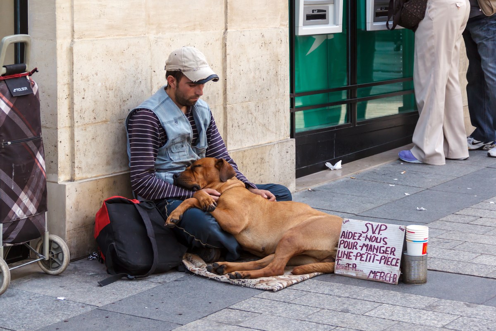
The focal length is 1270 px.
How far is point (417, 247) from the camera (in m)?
7.923
